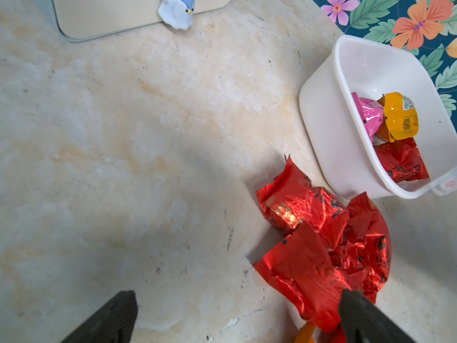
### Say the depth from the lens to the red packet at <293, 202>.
Approx. 17.4 cm

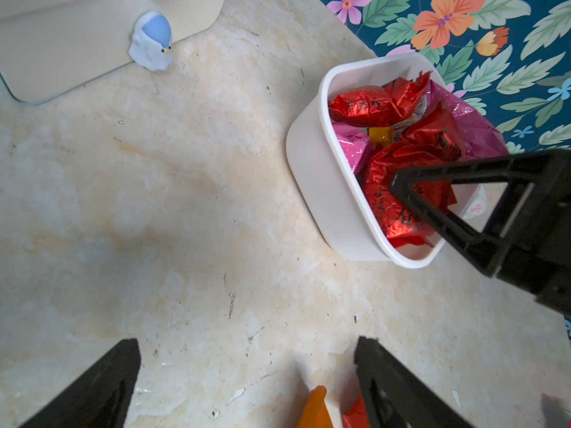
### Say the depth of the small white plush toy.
Approx. 15.1 cm

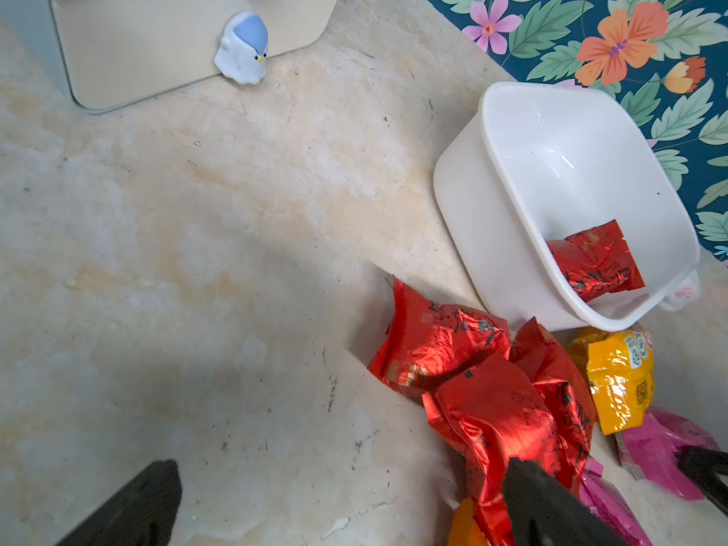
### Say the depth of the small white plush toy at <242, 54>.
Approx. 18.5 cm

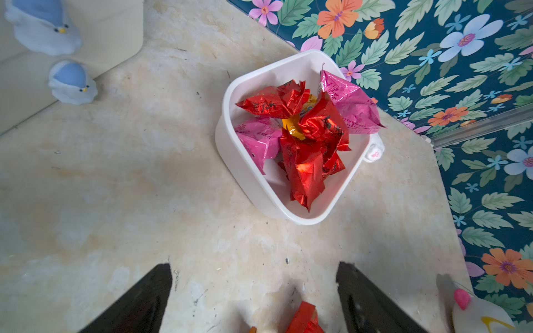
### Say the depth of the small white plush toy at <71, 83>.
Approx. 14.2 cm

